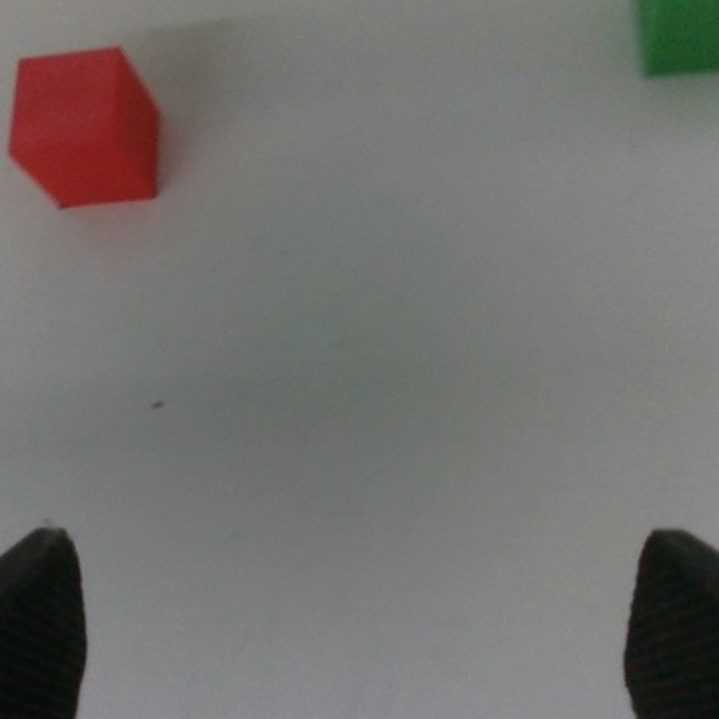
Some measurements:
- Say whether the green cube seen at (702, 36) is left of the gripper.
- no
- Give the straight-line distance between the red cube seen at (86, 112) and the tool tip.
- approximately 32.5 cm
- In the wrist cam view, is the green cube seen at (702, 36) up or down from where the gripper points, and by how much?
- 6.5 cm up
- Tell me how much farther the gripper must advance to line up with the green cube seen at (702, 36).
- approximately 30.0 cm
